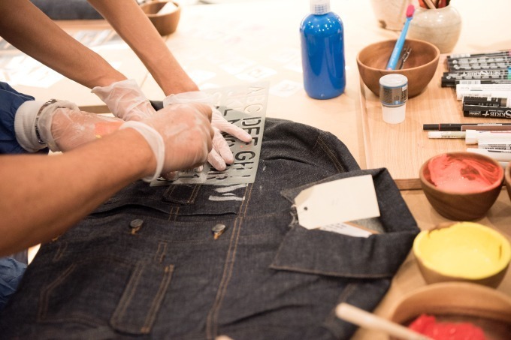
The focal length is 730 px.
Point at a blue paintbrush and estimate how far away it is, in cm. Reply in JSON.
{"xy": [400, 40], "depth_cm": 120.1}
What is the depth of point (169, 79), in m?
1.237
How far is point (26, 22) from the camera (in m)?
1.174
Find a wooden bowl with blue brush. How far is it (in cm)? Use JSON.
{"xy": [409, 69], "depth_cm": 113.4}
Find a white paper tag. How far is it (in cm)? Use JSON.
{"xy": [337, 202], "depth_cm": 93.2}
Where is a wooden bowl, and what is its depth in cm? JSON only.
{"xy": [462, 254], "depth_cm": 86.7}
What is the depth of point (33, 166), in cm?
85.1
